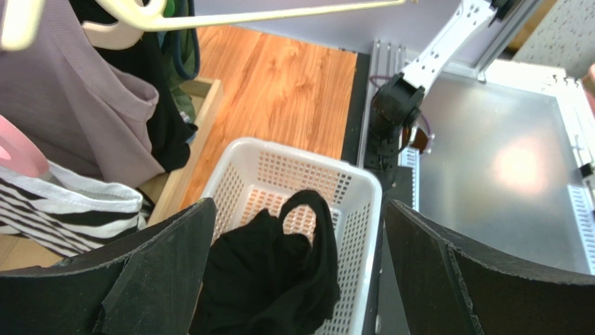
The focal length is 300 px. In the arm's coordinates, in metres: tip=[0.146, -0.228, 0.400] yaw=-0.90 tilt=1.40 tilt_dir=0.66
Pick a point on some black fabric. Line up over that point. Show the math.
Black fabric: at (269, 294)
Where the gripper would land: (286, 296)
Error right in the image ≈ -0.025 m
Error up in the image ≈ 0.004 m
Image right, in the arm's axes = (cos(yaw), sin(yaw)) = (cos(-0.90), sin(-0.90)) = (0.622, -0.783)
Image up, in the arm's axes = (-sin(yaw), cos(yaw)) = (0.783, 0.622)
Move = error right × image right + error up × image up = -0.025 × (0.622, -0.783) + 0.004 × (0.783, 0.622) = (-0.012, 0.022) m
Target = tip + move = (0.146, -0.228) + (-0.012, 0.022) = (0.134, -0.206) m
Length of the move = √((-0.012)² + 0.022²) = 0.025 m
Lined up before moving (within 0.02 m)? 0.025 ≥ 0.02, so no
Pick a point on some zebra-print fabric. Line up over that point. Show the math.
Zebra-print fabric: at (73, 213)
Where the gripper would land: (286, 296)
Error right in the image ≈ -0.173 m
Error up in the image ≈ 0.027 m
Image right, in the arm's axes = (cos(yaw), sin(yaw)) = (cos(-0.90), sin(-0.90)) = (0.622, -0.783)
Image up, in the arm's axes = (-sin(yaw), cos(yaw)) = (0.783, 0.622)
Move = error right × image right + error up × image up = -0.173 × (0.622, -0.783) + 0.027 × (0.783, 0.622) = (-0.086, 0.152) m
Target = tip + move = (0.146, -0.228) + (-0.086, 0.152) = (0.060, -0.076) m
Length of the move = √((-0.086)² + 0.152²) = 0.175 m
Lined up before moving (within 0.02 m)? 0.175 ≥ 0.02, so no
